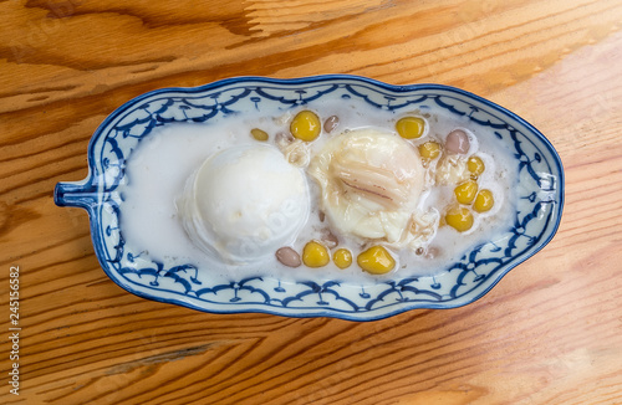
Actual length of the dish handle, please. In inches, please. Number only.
0.8

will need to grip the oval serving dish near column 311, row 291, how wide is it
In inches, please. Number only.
4.5

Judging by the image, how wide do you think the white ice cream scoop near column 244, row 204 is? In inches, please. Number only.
2.4

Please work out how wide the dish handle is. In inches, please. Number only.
0.4

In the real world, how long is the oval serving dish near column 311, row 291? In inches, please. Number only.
9.6

